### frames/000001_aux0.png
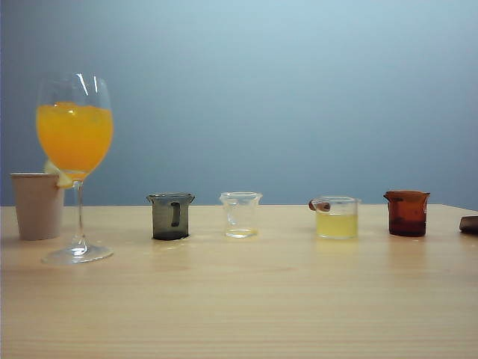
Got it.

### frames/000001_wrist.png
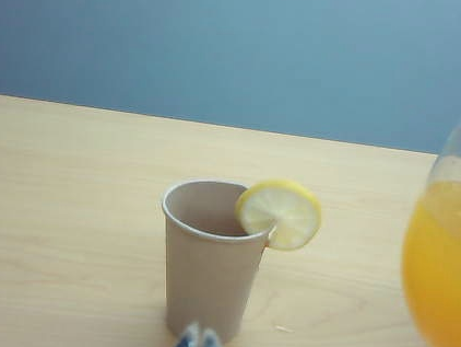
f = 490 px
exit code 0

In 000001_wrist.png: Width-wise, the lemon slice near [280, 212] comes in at 35 millimeters.
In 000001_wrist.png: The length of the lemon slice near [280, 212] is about 53 millimeters.
